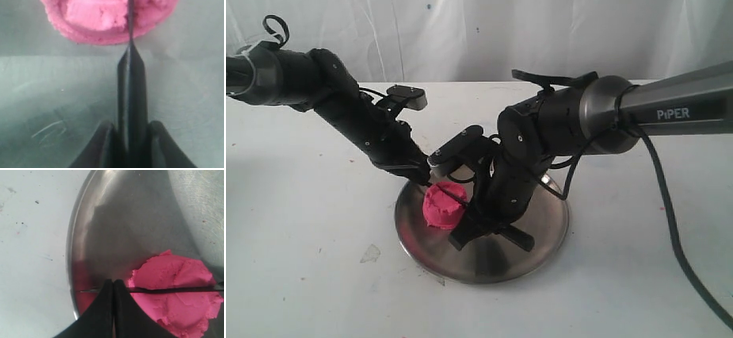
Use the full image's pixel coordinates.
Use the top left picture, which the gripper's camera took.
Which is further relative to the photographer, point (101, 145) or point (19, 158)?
point (19, 158)

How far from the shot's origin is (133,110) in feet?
0.349

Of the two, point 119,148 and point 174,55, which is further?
point 174,55

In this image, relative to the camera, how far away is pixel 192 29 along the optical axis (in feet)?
0.443

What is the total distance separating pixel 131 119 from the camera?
10.6 cm

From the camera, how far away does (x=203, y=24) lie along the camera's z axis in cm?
13.5

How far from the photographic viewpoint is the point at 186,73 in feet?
0.449

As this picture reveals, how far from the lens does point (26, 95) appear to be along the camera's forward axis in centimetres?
13.8

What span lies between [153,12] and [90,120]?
6.2cm

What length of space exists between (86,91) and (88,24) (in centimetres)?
4.6

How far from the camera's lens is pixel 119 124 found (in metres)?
0.108

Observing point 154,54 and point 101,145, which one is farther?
point 154,54

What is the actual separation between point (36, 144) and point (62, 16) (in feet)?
0.212

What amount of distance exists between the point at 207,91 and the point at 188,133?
23 mm

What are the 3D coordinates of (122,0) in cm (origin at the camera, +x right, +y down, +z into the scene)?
(0.4, -2.8, 9.7)

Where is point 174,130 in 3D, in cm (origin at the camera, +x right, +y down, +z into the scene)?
(3.0, 2.3, 13.9)

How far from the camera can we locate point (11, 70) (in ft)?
0.450
